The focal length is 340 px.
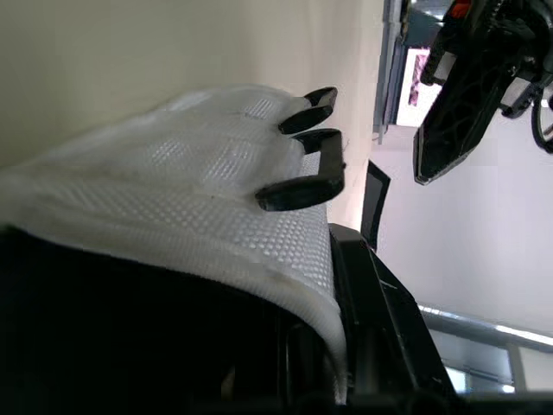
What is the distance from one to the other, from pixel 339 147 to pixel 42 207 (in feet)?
0.236

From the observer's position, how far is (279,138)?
0.326 feet

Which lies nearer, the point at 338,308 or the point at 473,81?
the point at 338,308

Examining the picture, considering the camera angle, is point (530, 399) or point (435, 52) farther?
point (435, 52)

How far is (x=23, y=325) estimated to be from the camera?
67 millimetres

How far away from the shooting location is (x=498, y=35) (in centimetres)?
16.7

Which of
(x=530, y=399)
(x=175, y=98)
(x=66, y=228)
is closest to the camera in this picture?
(x=530, y=399)

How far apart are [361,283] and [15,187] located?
79mm

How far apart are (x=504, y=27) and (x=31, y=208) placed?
20.9 cm

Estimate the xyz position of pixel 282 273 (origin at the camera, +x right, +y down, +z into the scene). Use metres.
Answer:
(0.001, 0.011, 0.058)

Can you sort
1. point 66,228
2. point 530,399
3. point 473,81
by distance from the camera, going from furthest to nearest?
1. point 473,81
2. point 66,228
3. point 530,399

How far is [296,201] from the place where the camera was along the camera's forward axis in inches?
2.67

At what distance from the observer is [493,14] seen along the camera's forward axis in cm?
16.5

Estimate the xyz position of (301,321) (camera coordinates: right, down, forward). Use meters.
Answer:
(0.004, 0.019, 0.058)

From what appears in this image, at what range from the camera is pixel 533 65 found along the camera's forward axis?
16.4 centimetres

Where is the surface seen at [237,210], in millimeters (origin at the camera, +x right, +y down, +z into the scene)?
(-8, 0, 66)

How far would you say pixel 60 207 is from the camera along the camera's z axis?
7.4 cm

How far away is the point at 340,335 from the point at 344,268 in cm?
1.3

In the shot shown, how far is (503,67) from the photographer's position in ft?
0.537

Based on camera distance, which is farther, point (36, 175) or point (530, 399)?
point (36, 175)

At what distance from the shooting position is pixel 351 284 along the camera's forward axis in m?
0.062

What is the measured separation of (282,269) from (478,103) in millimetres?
160

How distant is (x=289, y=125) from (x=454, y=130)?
109 millimetres
